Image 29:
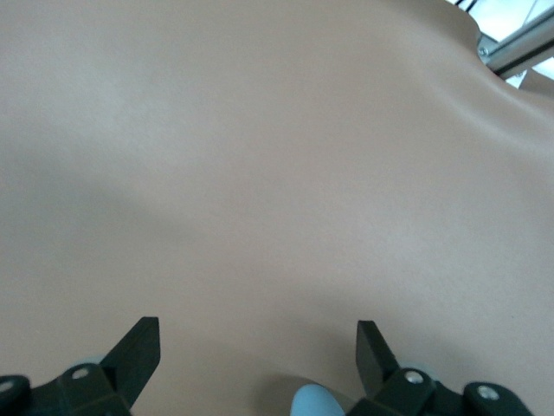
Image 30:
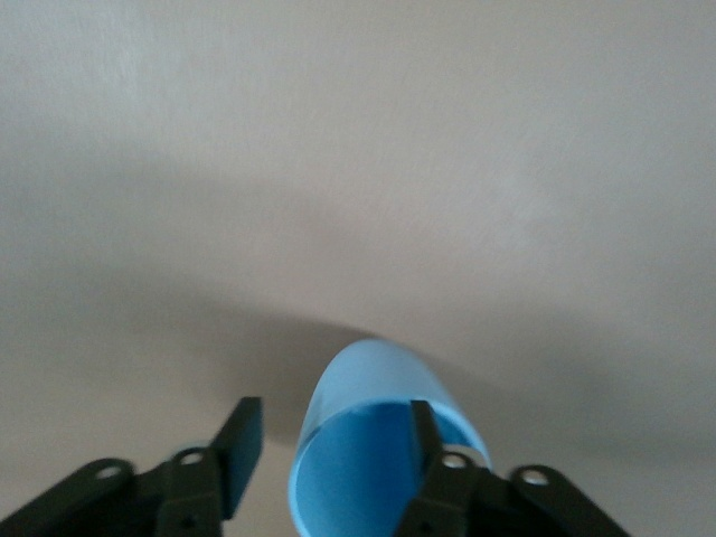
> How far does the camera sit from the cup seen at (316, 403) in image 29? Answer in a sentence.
It's about 0.404 m away.
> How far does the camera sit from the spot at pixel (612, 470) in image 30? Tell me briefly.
Estimated at 0.280 m.
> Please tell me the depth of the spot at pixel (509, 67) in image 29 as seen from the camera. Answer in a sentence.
It's 0.442 m away.
